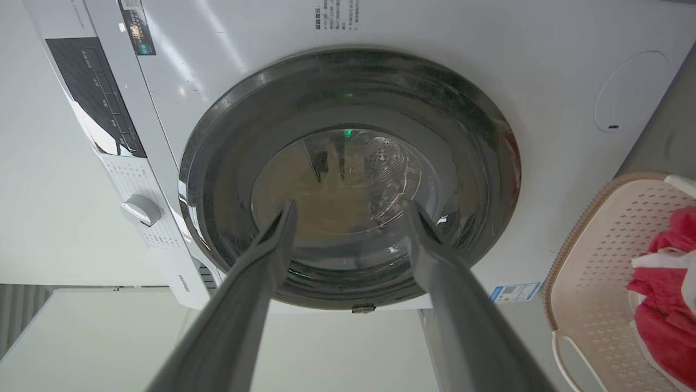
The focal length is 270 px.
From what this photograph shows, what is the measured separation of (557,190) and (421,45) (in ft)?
1.11

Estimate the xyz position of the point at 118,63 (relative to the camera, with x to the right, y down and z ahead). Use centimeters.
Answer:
(-28.3, -16.2, 32.0)

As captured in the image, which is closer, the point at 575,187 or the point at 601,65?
the point at 601,65

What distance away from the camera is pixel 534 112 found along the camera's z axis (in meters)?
0.35

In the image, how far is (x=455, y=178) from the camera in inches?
14.77

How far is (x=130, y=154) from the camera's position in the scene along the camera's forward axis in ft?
1.30

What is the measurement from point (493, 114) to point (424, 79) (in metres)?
0.10

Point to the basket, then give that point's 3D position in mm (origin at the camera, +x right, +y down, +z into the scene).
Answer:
[598, 262], at (388, 105, 401)

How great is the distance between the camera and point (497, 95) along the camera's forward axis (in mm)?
338

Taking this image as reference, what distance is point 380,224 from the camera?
0.52m

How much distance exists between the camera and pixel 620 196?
32.5 centimetres

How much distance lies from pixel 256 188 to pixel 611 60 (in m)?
0.50

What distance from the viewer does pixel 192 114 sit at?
0.35m

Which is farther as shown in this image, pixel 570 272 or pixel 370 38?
pixel 570 272

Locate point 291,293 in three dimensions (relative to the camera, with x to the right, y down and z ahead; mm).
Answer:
(-104, 184, 499)

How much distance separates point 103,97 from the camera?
13.84 inches

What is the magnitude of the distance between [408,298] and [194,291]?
1.448 ft
